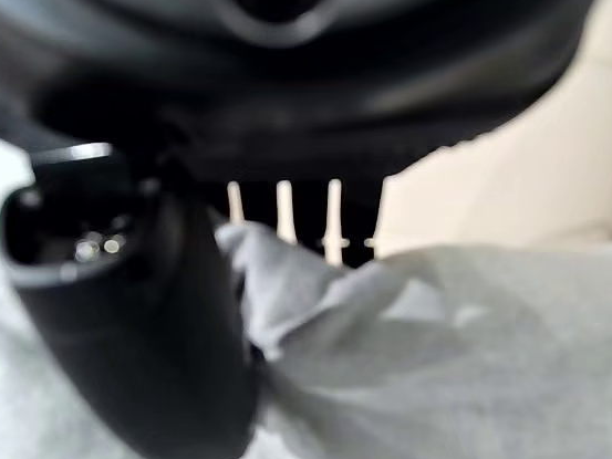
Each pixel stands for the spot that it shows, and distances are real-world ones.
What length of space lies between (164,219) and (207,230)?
14 mm

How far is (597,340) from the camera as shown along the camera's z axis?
12.9cm

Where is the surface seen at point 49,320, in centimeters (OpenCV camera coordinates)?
(-4.5, 1.6, 5.8)

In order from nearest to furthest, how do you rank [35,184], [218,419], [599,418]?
1. [35,184]
2. [218,419]
3. [599,418]

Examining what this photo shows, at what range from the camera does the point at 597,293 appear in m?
0.139

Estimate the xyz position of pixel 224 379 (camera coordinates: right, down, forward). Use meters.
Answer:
(-0.020, 0.037, 0.080)

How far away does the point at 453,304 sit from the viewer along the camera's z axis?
129 millimetres

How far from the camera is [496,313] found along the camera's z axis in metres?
0.132

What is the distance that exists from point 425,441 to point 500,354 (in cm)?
4.3

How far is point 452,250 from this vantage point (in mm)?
144

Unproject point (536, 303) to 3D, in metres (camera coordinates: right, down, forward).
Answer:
(0.094, 0.030, 0.137)

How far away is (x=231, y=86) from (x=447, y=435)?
0.131 m

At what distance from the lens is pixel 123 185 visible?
0.061 m

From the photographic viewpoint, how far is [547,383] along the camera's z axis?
0.122 metres

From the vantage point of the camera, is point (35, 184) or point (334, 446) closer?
point (35, 184)

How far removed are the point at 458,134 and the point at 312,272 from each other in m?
0.073

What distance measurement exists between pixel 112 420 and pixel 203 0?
0.086 meters

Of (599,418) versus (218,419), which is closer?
(218,419)

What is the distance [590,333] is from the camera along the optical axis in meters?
0.131

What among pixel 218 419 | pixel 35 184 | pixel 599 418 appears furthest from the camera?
pixel 599 418

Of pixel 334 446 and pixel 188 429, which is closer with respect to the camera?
pixel 188 429

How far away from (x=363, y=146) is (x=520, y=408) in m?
0.118

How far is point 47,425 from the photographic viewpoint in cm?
11.5
